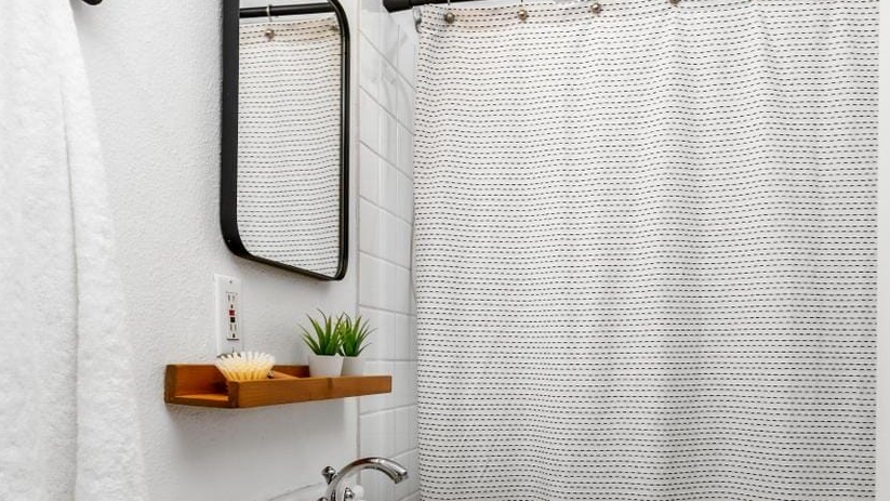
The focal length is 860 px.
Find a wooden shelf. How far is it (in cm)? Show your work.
Pixel: (266, 389)
Edge pixels: (164, 386), (389, 386)
Size in the image = 389 - 164 = 225 px
Real size ≈ 28.7 cm
Depth = focal length · real size / size in the image = 860 · 28.7 / 225 = 109.7 cm
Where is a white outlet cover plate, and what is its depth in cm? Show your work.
Pixel: (224, 315)
Edge pixels: (228, 276), (228, 353)
Size in the image = 353 - 276 = 77 px
Real size ≈ 10.5 cm
Depth = focal length · real size / size in the image = 860 · 10.5 / 77 = 117.3 cm
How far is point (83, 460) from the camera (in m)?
0.819
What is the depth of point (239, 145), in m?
1.190
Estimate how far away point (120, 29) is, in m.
0.986
